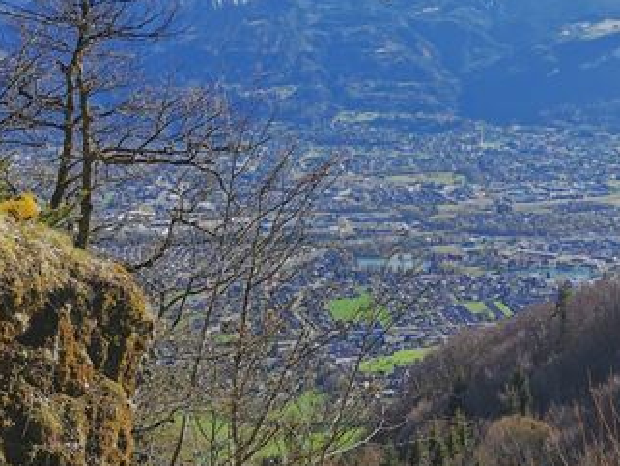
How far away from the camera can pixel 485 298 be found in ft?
256

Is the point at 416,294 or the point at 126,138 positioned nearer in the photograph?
the point at 416,294

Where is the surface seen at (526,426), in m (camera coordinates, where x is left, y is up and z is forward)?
(-9.22, -8.17, 38.16)

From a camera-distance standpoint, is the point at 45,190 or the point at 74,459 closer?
the point at 74,459

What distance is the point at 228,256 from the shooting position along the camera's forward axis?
27.1ft

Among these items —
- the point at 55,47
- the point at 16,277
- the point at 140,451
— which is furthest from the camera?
the point at 55,47

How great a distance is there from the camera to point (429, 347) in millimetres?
62080

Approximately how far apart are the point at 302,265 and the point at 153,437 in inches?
76.9

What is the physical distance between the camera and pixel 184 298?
27.7 ft

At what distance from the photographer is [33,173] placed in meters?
9.83

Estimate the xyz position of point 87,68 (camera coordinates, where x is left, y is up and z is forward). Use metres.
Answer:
(2.30, 1.71, 9.18)

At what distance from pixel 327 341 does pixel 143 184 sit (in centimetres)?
564

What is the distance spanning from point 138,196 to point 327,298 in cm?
453

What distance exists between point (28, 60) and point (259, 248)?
3137mm

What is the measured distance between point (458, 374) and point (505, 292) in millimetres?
36313

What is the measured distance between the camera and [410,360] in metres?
54.1

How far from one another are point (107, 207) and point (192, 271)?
2.53 meters

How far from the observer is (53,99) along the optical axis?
29.3 feet

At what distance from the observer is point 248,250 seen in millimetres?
8151

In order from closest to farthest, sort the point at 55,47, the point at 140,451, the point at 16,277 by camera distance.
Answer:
1. the point at 16,277
2. the point at 140,451
3. the point at 55,47

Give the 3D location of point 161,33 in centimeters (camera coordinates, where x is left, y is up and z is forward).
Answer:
(146, 196, 865)

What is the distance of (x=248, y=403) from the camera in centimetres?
709

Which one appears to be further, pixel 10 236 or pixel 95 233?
pixel 95 233
